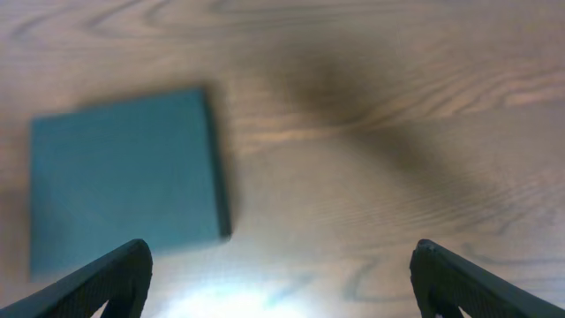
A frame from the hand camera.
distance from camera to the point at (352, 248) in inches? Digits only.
15.2
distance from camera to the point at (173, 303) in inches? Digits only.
14.5
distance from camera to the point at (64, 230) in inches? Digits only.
12.1
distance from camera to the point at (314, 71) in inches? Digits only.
17.4
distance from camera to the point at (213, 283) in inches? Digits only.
14.7
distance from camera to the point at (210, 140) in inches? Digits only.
13.3
